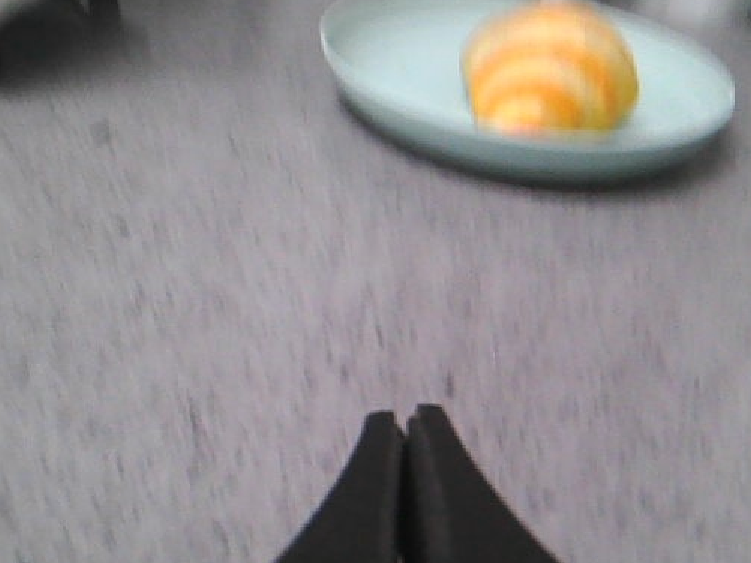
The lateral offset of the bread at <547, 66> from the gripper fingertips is 6.2 cm to the right.
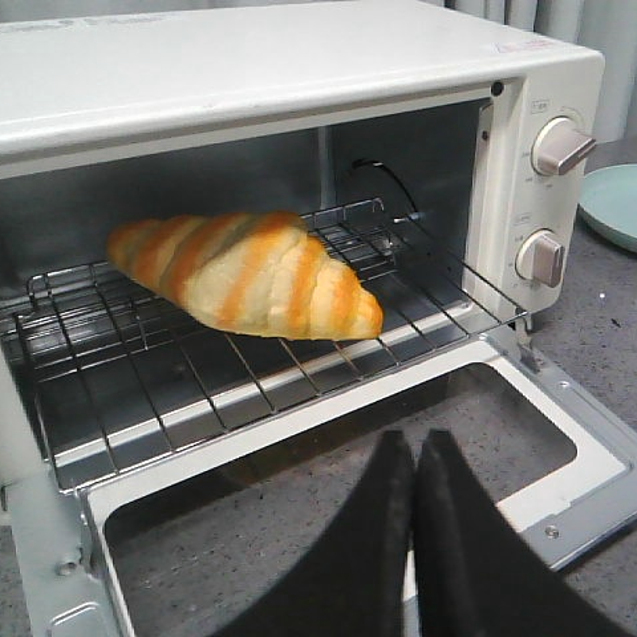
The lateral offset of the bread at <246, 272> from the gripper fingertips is 8.2 cm to the left.
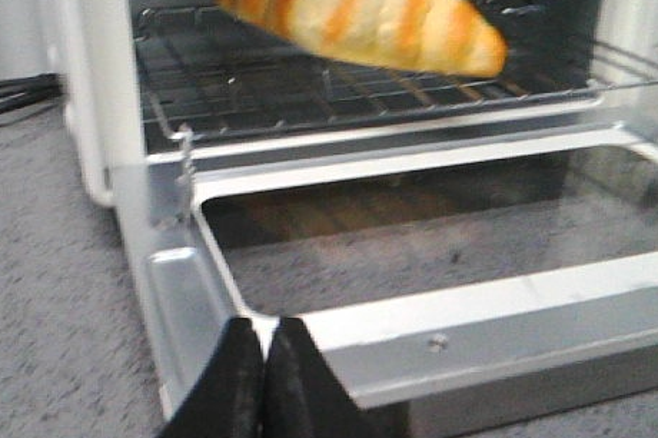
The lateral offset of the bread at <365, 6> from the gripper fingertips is 4.9 cm to the right.
